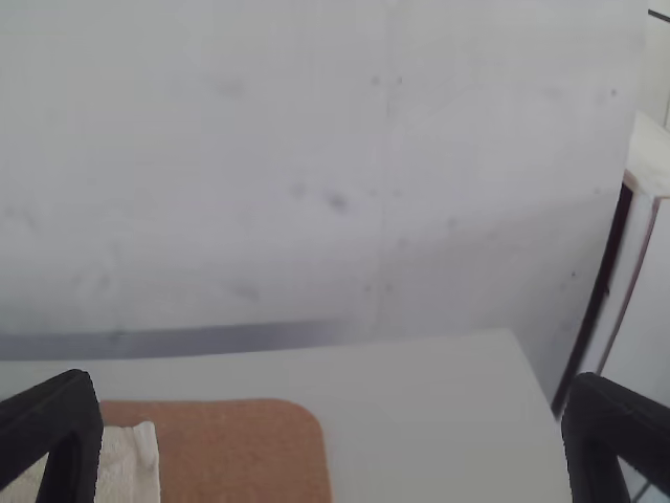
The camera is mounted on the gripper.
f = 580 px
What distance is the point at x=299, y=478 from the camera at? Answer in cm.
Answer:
37.4 cm.
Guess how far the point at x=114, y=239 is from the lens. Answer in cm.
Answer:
57.5 cm.
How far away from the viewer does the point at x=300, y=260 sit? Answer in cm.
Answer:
65.0 cm.
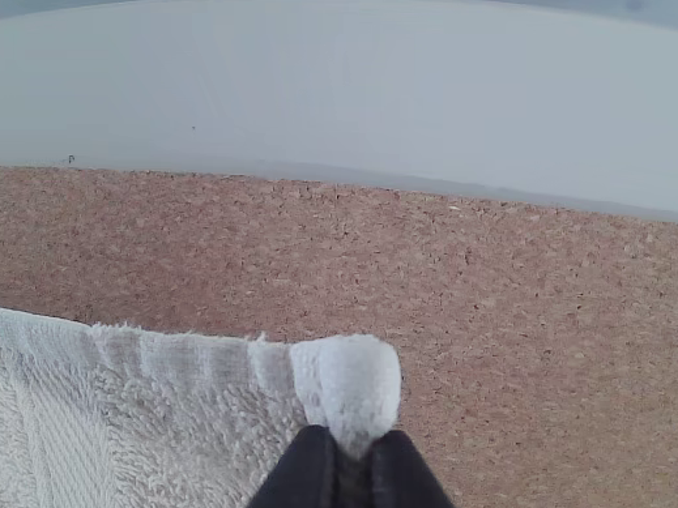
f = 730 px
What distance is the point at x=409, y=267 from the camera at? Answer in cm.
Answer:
15.9 cm.
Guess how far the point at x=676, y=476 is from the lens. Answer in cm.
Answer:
14.0 cm.
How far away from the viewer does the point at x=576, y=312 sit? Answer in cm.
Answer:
15.1 cm.
